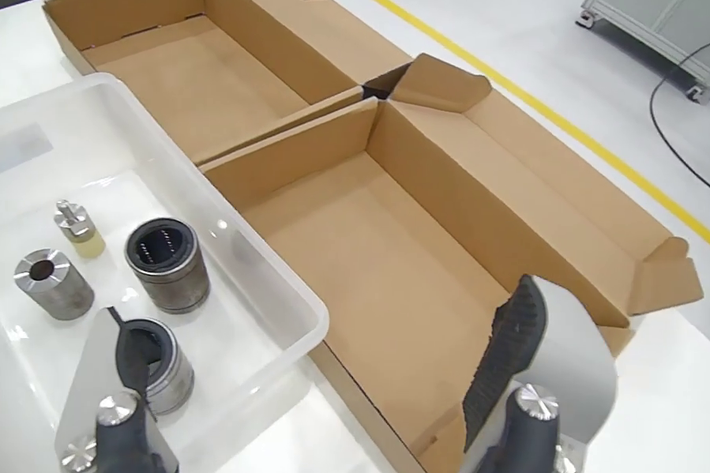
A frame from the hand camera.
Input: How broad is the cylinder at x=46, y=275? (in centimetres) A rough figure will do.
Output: Looks like 4 centimetres.
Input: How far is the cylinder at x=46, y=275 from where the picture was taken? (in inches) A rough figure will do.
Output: About 11 inches from the camera.
